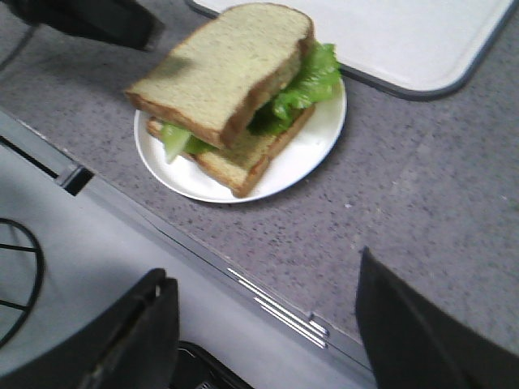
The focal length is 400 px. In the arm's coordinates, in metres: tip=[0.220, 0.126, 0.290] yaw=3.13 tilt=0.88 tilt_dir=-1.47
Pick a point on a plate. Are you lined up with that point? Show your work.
Plate: pixel (306, 150)
Spot straight below the gripper: (304, 360)
Error right in the image ~ 0.015 m
Error up in the image ~ 0.158 m
Image right, in the arm's axes = (cos(yaw), sin(yaw)) = (cos(3.13), sin(3.13)) = (-1.000, 0.012)
Image up, in the arm's axes = (-sin(yaw), cos(yaw)) = (-0.012, -1.000)
Move = error right * image right + error up * image up = 0.015 * (-1.000, 0.012) + 0.158 * (-0.012, -1.000) = (-0.017, -0.158) m
Goal = tip + move = (0.220, 0.126) + (-0.017, -0.158) = (0.203, -0.032) m
Distance to move = sqrt((-0.017)**2 + (-0.158)**2) = 0.159 m
Lined up (within 0.02 m)? 0.159 >= 0.02, so no
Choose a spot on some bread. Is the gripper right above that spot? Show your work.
Bread: pixel (208, 88)
Spot straight below the gripper: (304, 360)
Error right in the image ~ -0.053 m
Error up in the image ~ 0.178 m
Image right, in the arm's axes = (cos(yaw), sin(yaw)) = (cos(3.13), sin(3.13)) = (-1.000, 0.012)
Image up, in the arm's axes = (-sin(yaw), cos(yaw)) = (-0.012, -1.000)
Move = error right * image right + error up * image up = -0.053 * (-1.000, 0.012) + 0.178 * (-0.012, -1.000) = (0.051, -0.179) m
Goal = tip + move = (0.220, 0.126) + (0.051, -0.179) = (0.271, -0.053) m
Distance to move = sqrt(0.051**2 + (-0.179)**2) = 0.186 m
Lined up (within 0.02 m)? 0.186 >= 0.02, so no
